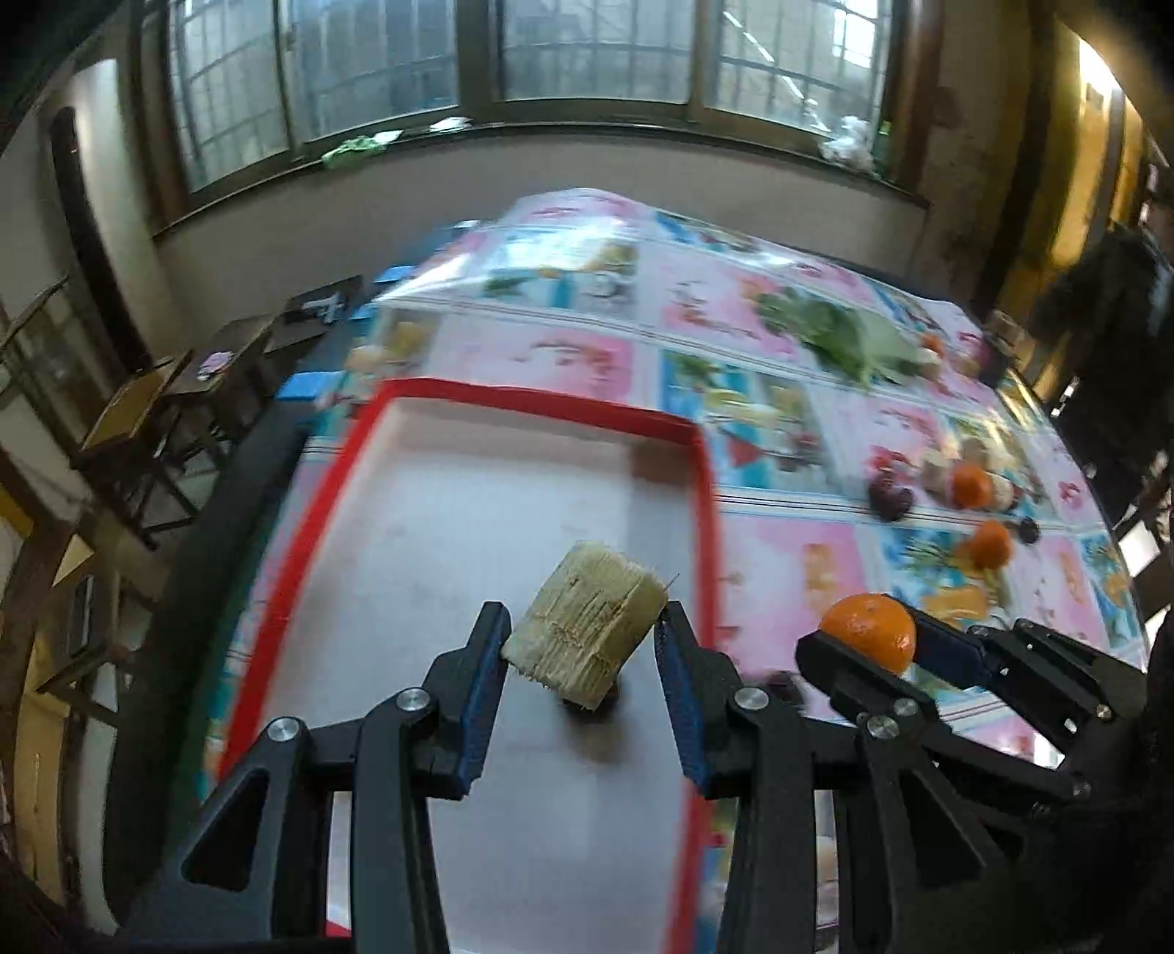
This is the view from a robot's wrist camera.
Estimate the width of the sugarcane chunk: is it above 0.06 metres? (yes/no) no
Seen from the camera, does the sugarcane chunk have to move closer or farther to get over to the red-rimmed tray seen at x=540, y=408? farther
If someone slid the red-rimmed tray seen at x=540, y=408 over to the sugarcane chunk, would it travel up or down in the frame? down
